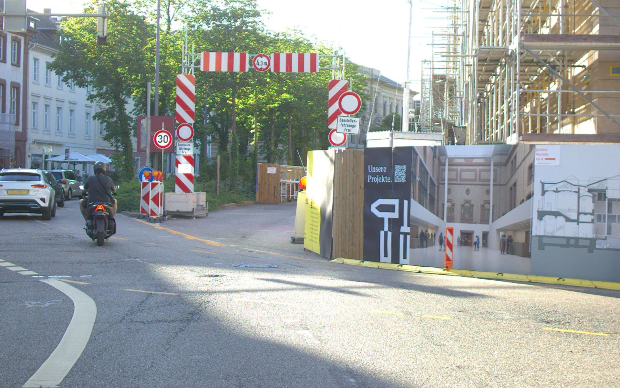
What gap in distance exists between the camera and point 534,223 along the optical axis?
54.6ft

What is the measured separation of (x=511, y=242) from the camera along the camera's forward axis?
16.9 meters

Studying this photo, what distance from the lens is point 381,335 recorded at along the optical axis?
35.2 feet

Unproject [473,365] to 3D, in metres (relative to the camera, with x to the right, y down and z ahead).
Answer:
(1.37, 1.44, 9.13)

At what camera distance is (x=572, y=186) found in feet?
53.3

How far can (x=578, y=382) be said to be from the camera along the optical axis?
8571mm

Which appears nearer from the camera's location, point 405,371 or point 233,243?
point 405,371

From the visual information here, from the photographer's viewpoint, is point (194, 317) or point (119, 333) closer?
point (119, 333)

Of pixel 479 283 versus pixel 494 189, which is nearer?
pixel 479 283

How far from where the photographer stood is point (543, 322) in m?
12.0

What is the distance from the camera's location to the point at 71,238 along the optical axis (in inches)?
925

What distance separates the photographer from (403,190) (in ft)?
61.2

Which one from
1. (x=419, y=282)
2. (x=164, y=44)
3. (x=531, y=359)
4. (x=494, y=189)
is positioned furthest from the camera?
(x=164, y=44)

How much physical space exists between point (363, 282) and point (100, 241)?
920cm

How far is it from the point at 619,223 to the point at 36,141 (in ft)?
207

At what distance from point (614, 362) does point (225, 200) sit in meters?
35.8

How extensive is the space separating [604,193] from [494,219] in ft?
6.21

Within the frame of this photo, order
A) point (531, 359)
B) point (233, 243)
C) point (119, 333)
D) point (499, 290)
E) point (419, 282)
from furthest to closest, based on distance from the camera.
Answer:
point (233, 243) > point (419, 282) > point (499, 290) > point (119, 333) > point (531, 359)

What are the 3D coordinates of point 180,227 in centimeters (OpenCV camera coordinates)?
(-328, 96, 2844)

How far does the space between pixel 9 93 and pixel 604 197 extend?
2354 inches

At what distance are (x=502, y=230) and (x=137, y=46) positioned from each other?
40.2m

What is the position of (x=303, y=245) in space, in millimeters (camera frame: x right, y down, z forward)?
(-92, 1154, 23362)

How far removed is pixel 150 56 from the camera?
2203 inches
